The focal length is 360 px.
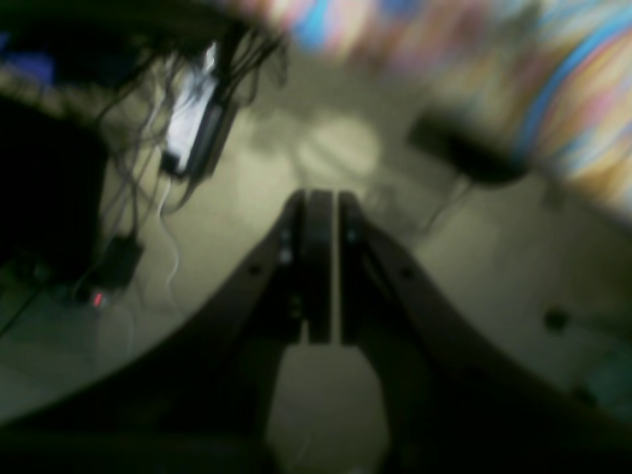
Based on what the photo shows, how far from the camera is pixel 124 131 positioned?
91.4 centimetres

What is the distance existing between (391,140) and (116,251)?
2.753 ft

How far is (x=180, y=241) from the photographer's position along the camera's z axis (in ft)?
3.478

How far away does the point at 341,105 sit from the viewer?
89.3 cm

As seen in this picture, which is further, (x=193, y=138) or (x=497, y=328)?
(x=497, y=328)

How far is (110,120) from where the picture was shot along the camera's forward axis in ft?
2.965

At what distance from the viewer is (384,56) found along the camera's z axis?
5.10 inches

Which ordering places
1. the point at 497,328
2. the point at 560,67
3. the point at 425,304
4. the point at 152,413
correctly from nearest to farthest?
the point at 152,413 < the point at 425,304 < the point at 560,67 < the point at 497,328

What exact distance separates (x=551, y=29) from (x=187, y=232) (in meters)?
1.030

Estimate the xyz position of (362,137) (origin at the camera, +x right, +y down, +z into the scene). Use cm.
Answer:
(11.9, -25.2, 91.7)

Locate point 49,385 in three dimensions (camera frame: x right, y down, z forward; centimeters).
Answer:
(-94.9, 53.0, 130.7)

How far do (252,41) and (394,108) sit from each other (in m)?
0.367

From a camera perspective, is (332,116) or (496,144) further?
(332,116)

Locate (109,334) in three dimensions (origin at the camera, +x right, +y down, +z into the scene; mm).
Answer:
(-678, 322, 1205)

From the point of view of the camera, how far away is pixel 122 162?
950mm

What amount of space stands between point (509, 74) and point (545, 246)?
105.0 centimetres

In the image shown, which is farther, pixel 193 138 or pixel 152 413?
pixel 193 138

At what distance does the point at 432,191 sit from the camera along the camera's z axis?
960 millimetres

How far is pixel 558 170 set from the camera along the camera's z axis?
144 mm

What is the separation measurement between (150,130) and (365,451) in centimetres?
133.1

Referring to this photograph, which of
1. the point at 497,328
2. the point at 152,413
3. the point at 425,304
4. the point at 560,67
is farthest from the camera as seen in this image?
the point at 497,328

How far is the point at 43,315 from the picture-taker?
1.171 m

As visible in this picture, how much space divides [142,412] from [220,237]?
103.3 cm
